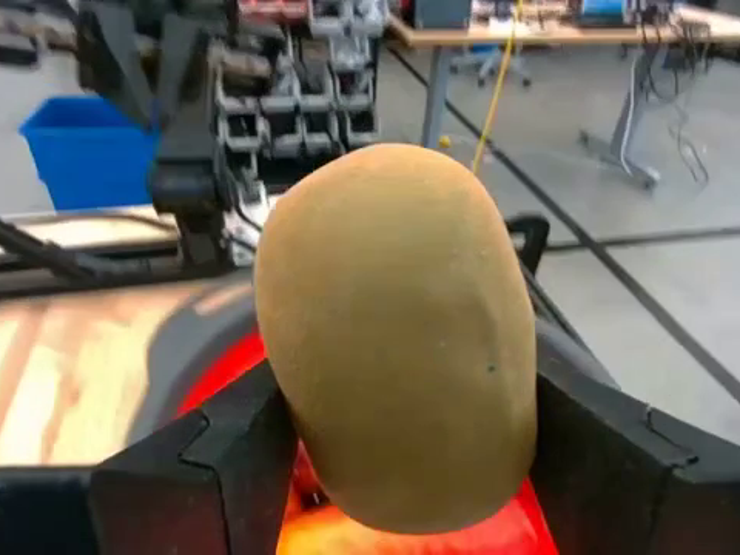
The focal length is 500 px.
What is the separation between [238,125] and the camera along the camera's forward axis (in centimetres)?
217.1

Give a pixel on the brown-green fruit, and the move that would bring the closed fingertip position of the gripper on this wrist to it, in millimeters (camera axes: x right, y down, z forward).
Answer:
[395,339], offset (-3, -10, -32)

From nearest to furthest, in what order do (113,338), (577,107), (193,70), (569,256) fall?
(193,70) → (113,338) → (569,256) → (577,107)

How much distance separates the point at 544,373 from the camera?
8.7cm

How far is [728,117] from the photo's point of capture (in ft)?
12.43

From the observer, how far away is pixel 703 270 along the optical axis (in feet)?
7.27

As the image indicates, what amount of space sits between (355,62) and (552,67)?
10.811 ft

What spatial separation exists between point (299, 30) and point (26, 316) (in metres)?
1.89

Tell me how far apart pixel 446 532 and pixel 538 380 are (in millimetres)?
32

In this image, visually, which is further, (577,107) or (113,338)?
(577,107)

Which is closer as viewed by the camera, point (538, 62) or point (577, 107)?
point (577, 107)

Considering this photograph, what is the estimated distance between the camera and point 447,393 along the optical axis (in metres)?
0.08

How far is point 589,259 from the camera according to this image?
2235mm

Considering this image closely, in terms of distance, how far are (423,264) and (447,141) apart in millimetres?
3262

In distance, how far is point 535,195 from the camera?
270.9cm

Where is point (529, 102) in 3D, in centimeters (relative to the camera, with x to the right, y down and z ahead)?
(122.8, -135.2, 390.0)

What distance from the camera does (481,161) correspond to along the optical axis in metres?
3.02

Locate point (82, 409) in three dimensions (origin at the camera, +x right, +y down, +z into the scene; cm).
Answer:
(-26.3, 12.0, 44.2)
